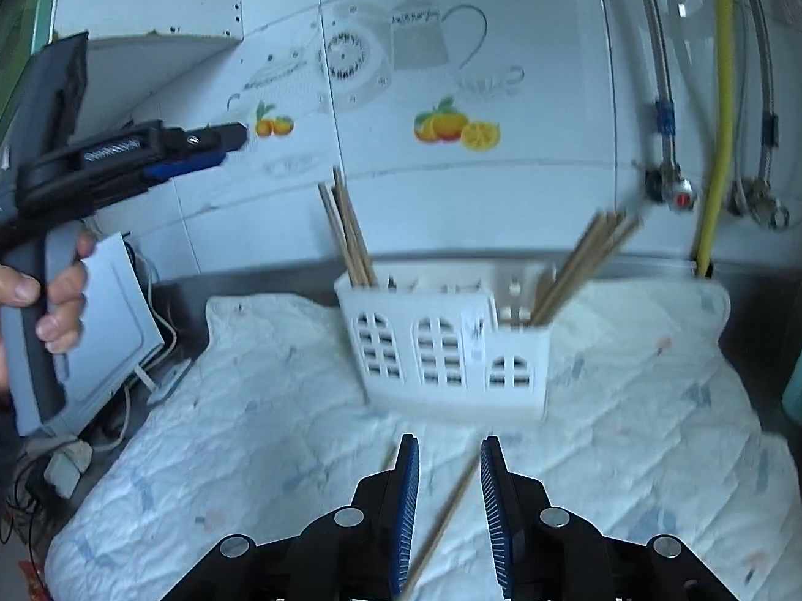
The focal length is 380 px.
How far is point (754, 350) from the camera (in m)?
0.406
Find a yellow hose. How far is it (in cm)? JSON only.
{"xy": [706, 241], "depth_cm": 36.5}
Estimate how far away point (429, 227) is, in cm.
45.4
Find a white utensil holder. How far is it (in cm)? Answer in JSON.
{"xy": [431, 346], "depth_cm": 33.1}
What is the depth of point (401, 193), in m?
0.434
